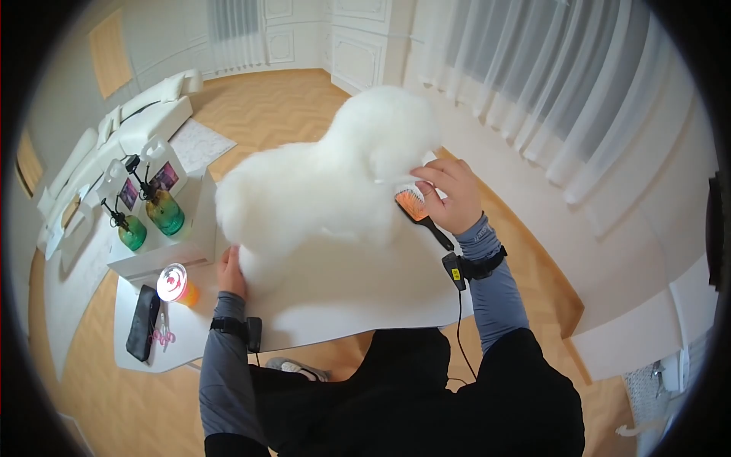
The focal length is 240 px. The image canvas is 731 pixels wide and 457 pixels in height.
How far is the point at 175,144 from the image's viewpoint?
2.190m

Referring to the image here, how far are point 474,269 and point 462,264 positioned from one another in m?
0.023

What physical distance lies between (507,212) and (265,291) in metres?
1.748

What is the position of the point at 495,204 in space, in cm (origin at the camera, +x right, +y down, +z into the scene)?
(99.3, -21.6, 163.5)

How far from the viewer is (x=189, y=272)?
19.00 inches

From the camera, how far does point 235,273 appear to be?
417 mm

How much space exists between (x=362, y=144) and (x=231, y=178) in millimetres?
212

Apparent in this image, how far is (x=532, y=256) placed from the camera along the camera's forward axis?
1.436m

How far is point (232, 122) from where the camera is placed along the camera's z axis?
2.281 metres

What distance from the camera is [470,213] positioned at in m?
0.341

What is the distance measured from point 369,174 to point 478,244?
20.9 centimetres

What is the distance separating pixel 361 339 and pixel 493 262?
99.9 cm

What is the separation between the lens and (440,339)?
0.595m

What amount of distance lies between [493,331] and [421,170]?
309mm

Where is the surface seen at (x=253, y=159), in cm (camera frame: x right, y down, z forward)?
(-18.5, -11.6, 33.2)

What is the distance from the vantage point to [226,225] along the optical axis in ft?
1.077

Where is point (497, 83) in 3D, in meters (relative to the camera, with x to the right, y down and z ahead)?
(0.887, -1.017, 1.187)

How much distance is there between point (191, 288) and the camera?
0.422 metres
